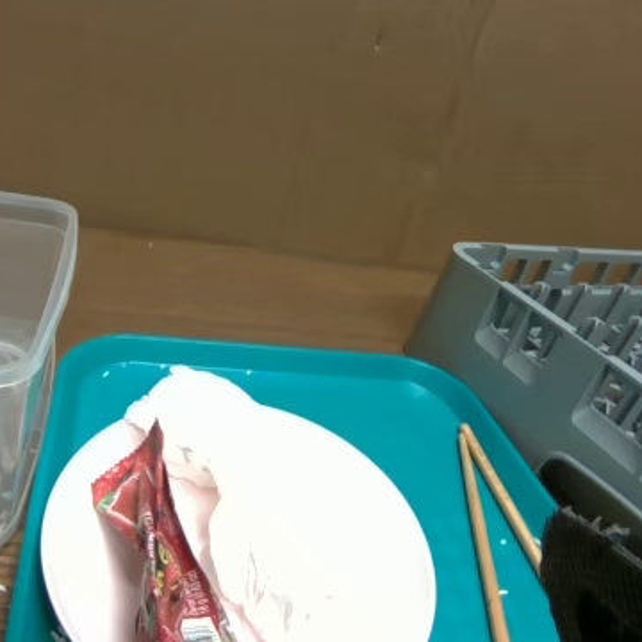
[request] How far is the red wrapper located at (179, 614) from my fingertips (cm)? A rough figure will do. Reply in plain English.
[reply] The red wrapper located at (179, 614) lies roughly 15 centimetres from the fingertips.
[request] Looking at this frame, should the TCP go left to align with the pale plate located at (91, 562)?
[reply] Yes.
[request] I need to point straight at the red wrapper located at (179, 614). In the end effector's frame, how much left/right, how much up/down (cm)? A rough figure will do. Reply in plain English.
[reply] To center the red wrapper located at (179, 614) on the tool axis, the gripper moves 3 centimetres to the left and 13 centimetres down.
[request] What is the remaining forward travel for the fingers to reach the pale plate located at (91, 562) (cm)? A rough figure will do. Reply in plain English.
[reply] To be level with the pale plate located at (91, 562), the gripper must still advance 11 centimetres.
